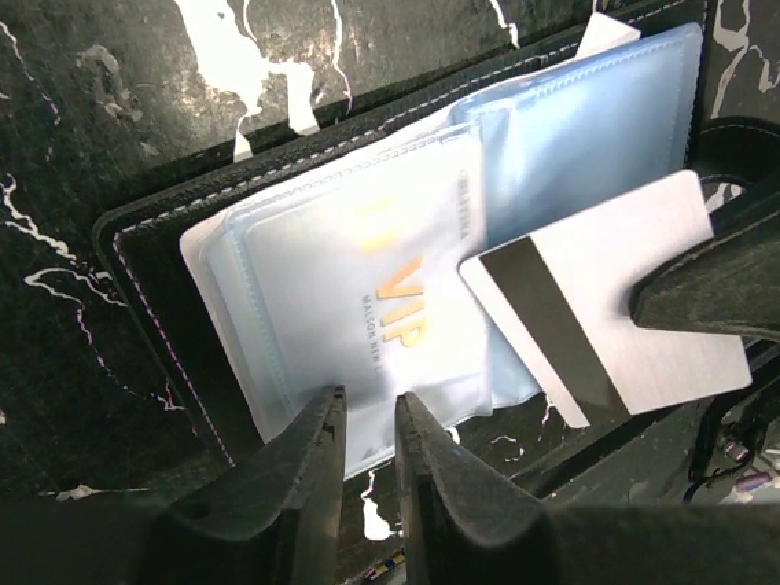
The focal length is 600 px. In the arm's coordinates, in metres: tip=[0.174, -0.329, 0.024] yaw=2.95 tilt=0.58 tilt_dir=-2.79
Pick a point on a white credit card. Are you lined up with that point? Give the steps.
White credit card: pixel (551, 282)
Spot straight below the gripper: (361, 396)
Gap right in the picture: about 0.046 m
Gap up in the picture: about 0.027 m
Picture right, in the arm's axes = (cos(yaw), sin(yaw)) = (cos(2.95), sin(2.95)) = (-0.982, 0.190)
Picture up, in the arm's axes = (-sin(yaw), cos(yaw)) = (-0.190, -0.982)
Move = gap right * picture right + gap up * picture up = 0.046 * (-0.982, 0.190) + 0.027 * (-0.190, -0.982) = (-0.050, -0.018) m
New position = tip + move = (0.174, -0.329) + (-0.050, -0.018) = (0.124, -0.347) m
Distance to move = sqrt((-0.050)^2 + (-0.018)^2) = 0.053 m
Lined up (within 0.02 m)? 0.053 >= 0.02, so no
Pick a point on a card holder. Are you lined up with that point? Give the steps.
Card holder: pixel (138, 230)
Spot straight below the gripper: (361, 396)
Gap right in the picture: about -0.043 m
Gap up in the picture: about 0.053 m
Picture right, in the arm's axes = (cos(yaw), sin(yaw)) = (cos(2.95), sin(2.95)) = (-0.982, 0.190)
Picture up, in the arm's axes = (-sin(yaw), cos(yaw)) = (-0.190, -0.982)
Move = gap right * picture right + gap up * picture up = -0.043 * (-0.982, 0.190) + 0.053 * (-0.190, -0.982) = (0.032, -0.060) m
New position = tip + move = (0.174, -0.329) + (0.032, -0.060) = (0.206, -0.389) m
Distance to move = sqrt(0.032^2 + (-0.060)^2) = 0.068 m
Lined up (within 0.02 m)? 0.068 >= 0.02, so no
